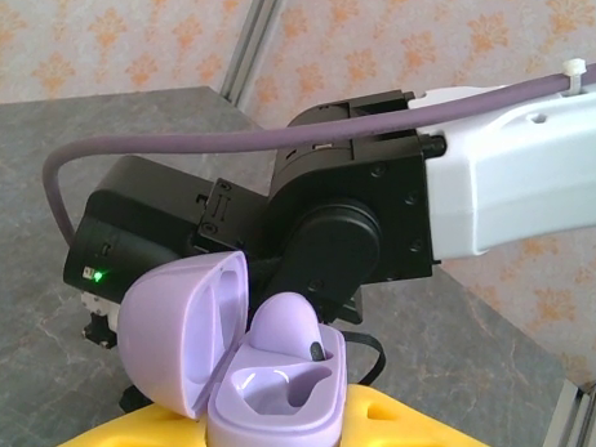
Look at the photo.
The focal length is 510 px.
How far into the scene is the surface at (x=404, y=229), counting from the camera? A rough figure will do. That's 20 centimetres.
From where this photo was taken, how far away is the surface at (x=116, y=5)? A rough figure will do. Roughly 65 centimetres from the viewpoint.
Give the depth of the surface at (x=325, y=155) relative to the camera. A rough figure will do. Depth: 19 centimetres.
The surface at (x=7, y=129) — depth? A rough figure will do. Depth: 57 centimetres.
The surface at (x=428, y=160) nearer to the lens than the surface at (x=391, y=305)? Yes.
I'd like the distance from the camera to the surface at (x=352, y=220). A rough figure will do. I'd say 18 centimetres.
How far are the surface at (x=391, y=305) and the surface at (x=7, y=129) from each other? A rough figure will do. Somewhere around 50 centimetres.
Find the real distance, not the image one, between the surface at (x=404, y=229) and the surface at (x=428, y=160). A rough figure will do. Just about 3 centimetres.
